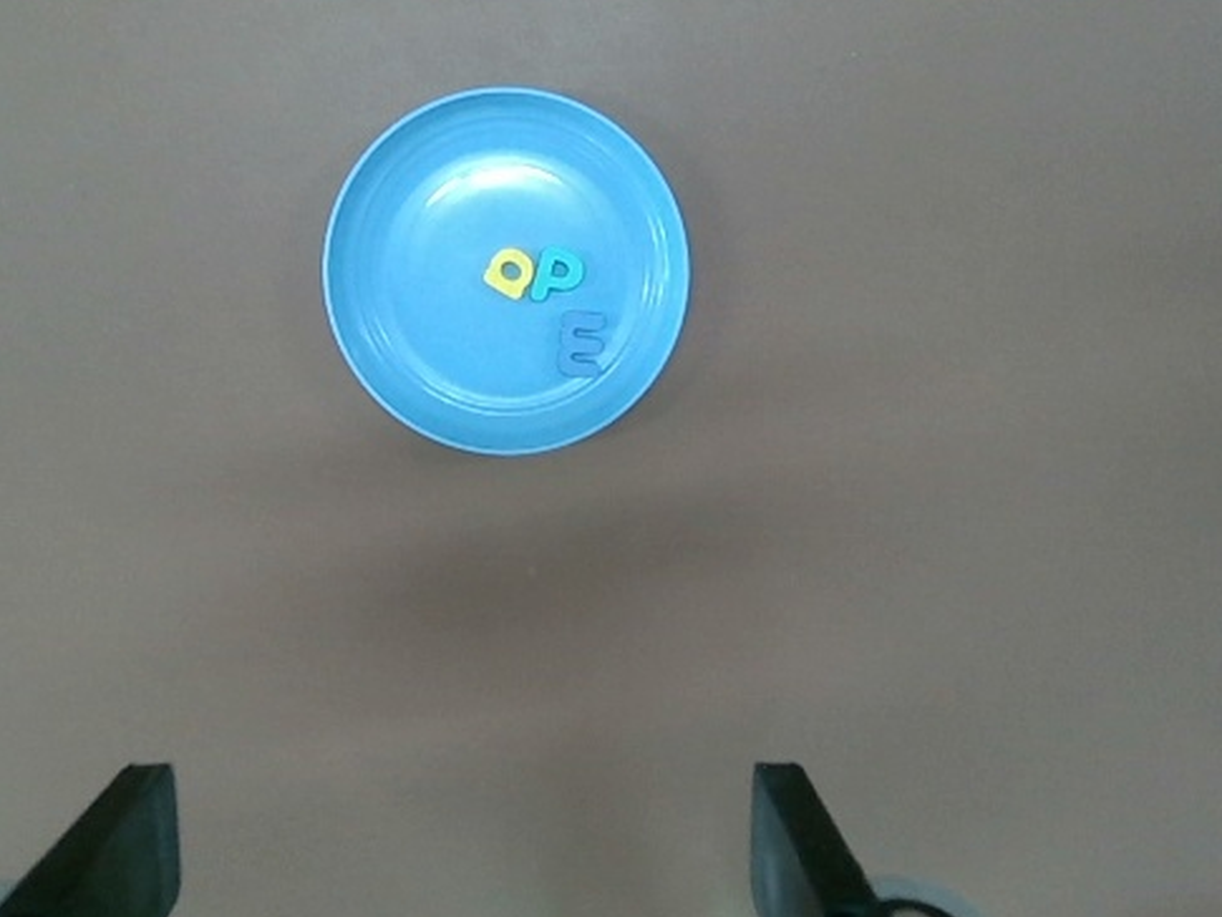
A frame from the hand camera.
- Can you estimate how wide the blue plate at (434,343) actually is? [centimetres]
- 19.7 centimetres
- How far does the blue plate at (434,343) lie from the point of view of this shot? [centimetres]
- 55.2 centimetres
